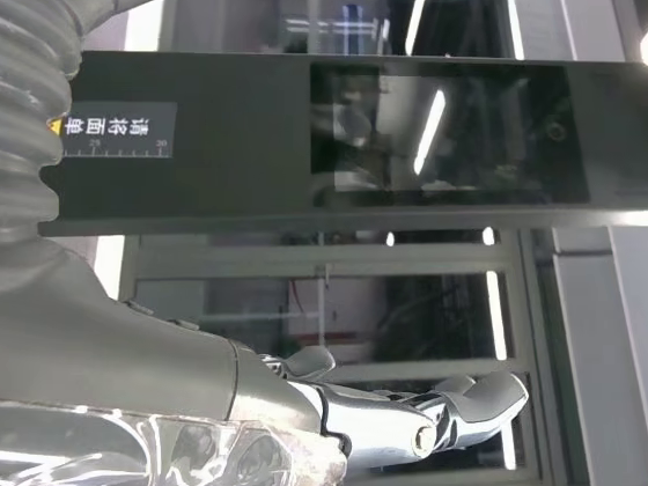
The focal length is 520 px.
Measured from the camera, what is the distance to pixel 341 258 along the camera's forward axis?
3.285m

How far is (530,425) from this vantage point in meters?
2.735

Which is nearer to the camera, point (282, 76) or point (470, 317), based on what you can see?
point (282, 76)

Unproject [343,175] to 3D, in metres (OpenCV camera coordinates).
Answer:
(0.017, -0.056, 0.424)

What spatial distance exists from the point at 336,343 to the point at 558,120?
2.850 m

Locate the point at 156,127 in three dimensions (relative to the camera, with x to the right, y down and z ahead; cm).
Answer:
(-13.5, -9.4, 43.9)

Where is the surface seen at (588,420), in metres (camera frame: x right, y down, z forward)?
(1.393, 0.941, 2.547)

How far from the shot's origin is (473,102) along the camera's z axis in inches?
17.42

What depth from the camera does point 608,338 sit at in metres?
2.682

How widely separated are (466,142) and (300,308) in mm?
2905

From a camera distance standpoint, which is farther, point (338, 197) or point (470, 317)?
point (470, 317)

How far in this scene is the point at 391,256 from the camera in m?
3.266

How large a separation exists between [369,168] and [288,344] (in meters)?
2.878

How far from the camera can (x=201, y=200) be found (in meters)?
0.419

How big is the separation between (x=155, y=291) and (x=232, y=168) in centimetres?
308.6

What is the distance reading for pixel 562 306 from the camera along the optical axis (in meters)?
2.785

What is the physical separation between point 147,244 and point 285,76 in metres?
3.130

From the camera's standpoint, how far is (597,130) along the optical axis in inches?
16.88

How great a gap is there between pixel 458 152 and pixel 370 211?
0.309 feet

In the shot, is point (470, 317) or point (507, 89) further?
point (470, 317)

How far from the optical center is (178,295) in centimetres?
332.3
